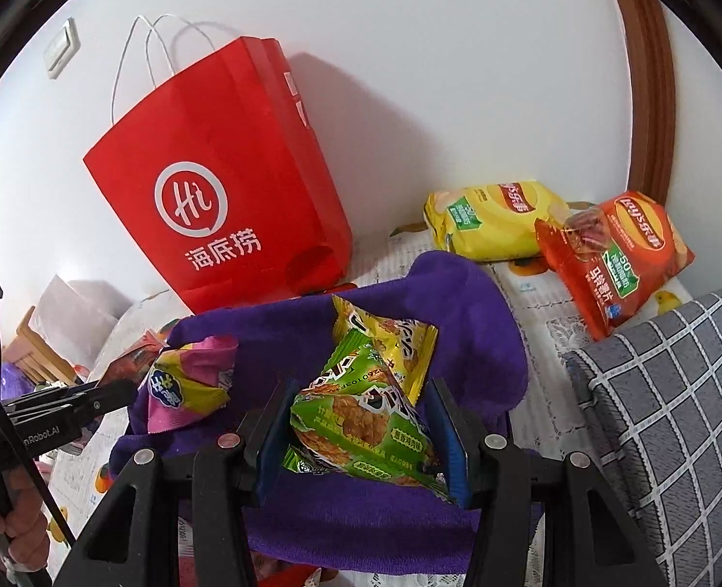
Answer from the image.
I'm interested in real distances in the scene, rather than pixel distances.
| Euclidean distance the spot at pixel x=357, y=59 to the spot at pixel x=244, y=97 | 15 centimetres |
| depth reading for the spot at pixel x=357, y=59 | 25 centimetres |
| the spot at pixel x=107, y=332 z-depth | 45 centimetres |
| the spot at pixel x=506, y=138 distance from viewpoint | 31 centimetres |
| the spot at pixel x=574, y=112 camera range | 26 centimetres |
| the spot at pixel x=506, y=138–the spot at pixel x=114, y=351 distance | 68 centimetres |
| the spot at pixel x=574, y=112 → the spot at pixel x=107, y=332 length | 89 centimetres |
